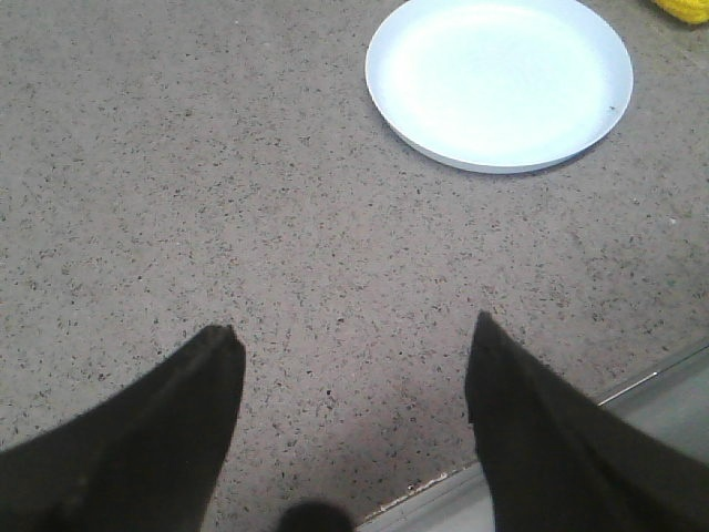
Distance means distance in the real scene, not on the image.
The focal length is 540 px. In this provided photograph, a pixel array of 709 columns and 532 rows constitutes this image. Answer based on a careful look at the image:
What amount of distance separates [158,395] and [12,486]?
2.4 cm

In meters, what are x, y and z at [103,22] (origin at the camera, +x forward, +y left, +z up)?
(0.462, 0.213, 0.184)

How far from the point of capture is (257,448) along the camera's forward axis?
11.08 inches

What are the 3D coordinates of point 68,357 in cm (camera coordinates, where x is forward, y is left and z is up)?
(31.3, 16.4, -6.6)

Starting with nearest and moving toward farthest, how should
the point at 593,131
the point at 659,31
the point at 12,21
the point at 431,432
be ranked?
the point at 431,432 < the point at 593,131 < the point at 659,31 < the point at 12,21

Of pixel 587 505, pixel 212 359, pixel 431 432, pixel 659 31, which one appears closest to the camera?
pixel 587 505

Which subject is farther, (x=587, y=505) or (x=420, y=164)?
(x=420, y=164)

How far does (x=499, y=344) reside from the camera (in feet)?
0.345

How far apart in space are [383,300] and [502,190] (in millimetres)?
109

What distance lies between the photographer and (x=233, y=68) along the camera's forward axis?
42.5 cm

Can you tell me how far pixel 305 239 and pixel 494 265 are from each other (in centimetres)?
11.8

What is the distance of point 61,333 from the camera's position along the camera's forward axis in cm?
32.0

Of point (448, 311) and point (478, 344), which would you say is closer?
point (478, 344)

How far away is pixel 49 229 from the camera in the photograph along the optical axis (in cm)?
35.8

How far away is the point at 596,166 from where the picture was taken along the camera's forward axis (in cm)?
35.7

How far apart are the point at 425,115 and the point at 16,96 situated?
0.315m

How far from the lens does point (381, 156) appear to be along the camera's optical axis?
372mm

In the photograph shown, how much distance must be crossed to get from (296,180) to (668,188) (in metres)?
0.239

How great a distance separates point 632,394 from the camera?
285mm

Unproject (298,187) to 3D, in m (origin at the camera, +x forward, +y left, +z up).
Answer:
(0.363, 0.038, 0.036)

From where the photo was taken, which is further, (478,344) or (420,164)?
(420,164)

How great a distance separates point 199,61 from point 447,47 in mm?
194

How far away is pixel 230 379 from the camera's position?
11.1 cm
